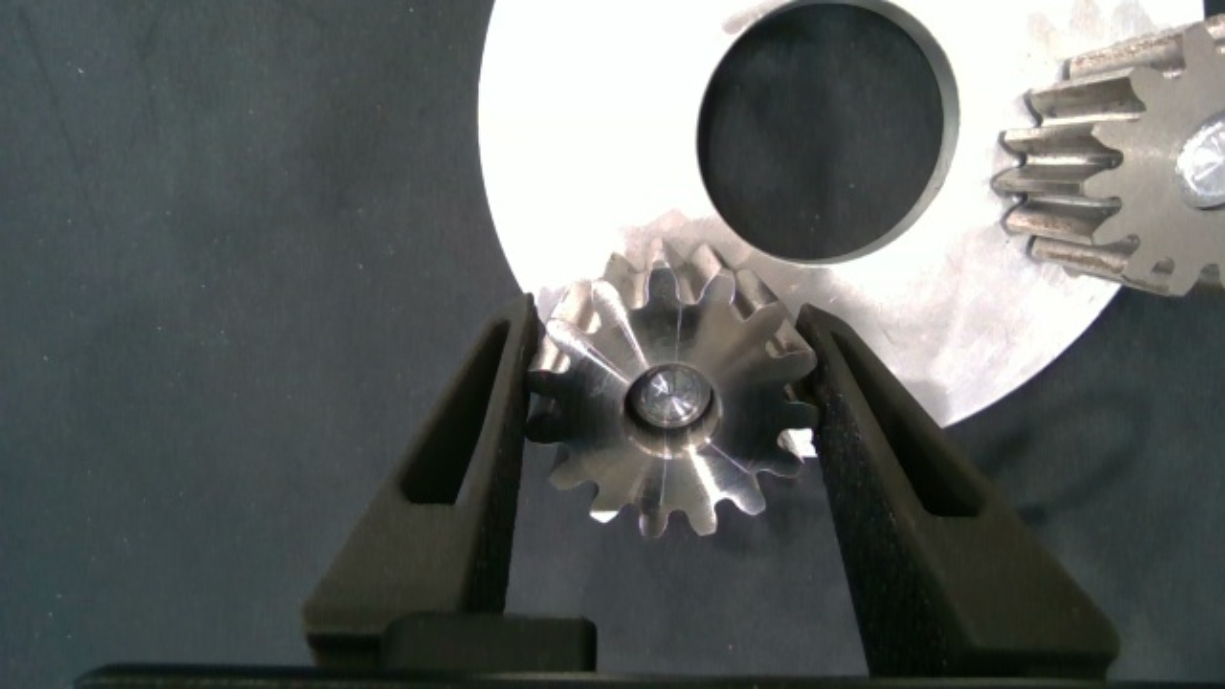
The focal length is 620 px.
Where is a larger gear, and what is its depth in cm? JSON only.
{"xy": [667, 425], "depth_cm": 10.8}
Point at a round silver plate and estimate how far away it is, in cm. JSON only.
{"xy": [573, 155], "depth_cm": 12.6}
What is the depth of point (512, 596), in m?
0.16
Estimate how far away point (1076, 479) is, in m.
0.15
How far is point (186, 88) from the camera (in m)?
0.13
